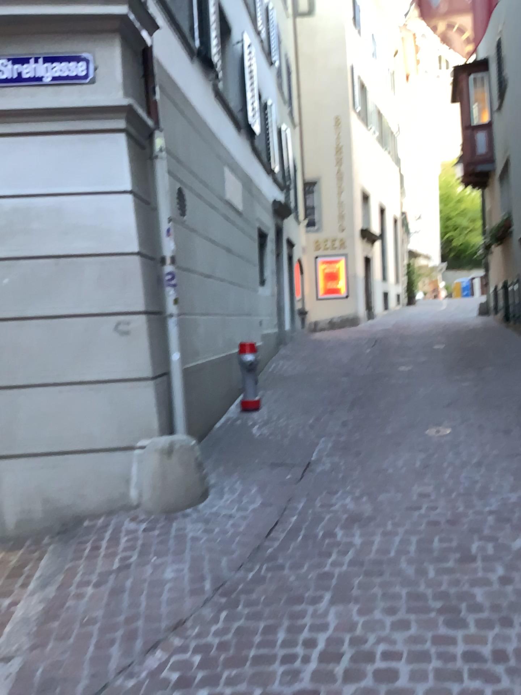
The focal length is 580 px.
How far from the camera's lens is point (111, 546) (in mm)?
3492

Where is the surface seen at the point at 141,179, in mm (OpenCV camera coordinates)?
(-836, -1136, 4117)

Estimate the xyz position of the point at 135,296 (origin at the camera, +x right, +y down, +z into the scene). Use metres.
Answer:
(-0.85, -0.30, 4.00)

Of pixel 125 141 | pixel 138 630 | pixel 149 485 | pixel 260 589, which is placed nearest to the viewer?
pixel 138 630

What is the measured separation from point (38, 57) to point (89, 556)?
322 cm

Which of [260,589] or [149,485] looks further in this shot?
[149,485]

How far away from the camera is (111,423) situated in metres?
3.99

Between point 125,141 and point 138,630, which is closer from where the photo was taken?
point 138,630

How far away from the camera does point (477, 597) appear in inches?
98.7

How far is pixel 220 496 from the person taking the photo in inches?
161

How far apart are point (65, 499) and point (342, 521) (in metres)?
1.87

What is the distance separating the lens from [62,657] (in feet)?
8.24

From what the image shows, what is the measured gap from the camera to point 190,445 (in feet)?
13.0

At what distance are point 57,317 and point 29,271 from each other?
1.18 ft

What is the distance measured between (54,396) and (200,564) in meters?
1.58

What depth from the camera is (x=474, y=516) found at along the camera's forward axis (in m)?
3.33

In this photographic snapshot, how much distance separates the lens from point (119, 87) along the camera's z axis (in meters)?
4.05

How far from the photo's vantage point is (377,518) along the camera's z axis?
350 cm

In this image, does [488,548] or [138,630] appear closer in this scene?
[138,630]

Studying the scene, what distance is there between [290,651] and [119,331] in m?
2.38

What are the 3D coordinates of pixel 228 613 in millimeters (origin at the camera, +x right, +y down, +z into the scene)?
(-144, 1252, 2664)

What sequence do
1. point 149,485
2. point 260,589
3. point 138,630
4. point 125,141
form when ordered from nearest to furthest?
point 138,630
point 260,589
point 149,485
point 125,141

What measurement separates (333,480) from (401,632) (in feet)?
6.35
